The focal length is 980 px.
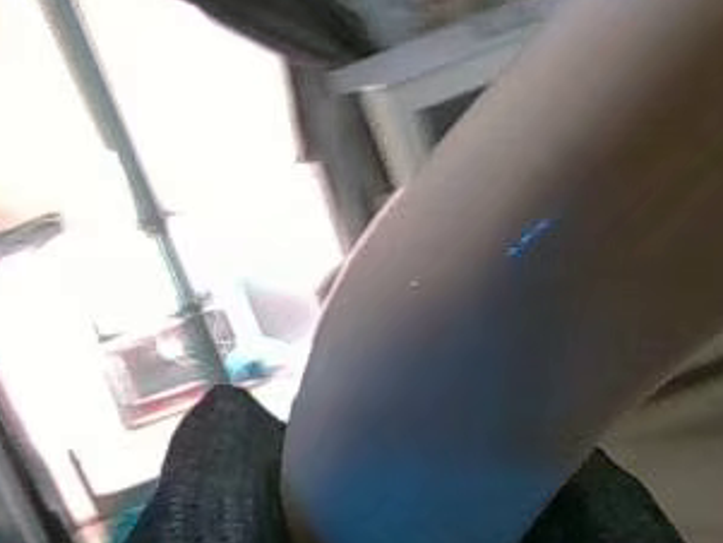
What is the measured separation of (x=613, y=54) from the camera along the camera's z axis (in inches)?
2.46

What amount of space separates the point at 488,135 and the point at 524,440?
0.021 m

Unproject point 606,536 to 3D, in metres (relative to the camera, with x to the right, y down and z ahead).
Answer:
(0.017, 0.019, 0.069)

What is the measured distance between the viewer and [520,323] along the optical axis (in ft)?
0.209

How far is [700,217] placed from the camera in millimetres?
62

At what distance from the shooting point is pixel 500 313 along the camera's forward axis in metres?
0.064

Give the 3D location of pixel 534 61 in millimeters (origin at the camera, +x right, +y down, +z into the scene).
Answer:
(11, -14, 67)

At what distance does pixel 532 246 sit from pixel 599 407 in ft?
0.042

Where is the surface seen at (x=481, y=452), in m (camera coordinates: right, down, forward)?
(0.008, 0.012, 0.066)

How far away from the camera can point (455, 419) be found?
0.216ft

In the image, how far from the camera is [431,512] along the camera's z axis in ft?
0.224

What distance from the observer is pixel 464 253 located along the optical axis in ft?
0.212

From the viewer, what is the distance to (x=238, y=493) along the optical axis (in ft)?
0.228

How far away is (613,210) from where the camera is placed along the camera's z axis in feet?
0.203

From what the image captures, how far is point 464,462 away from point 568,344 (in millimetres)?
11

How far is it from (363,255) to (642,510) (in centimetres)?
2.8
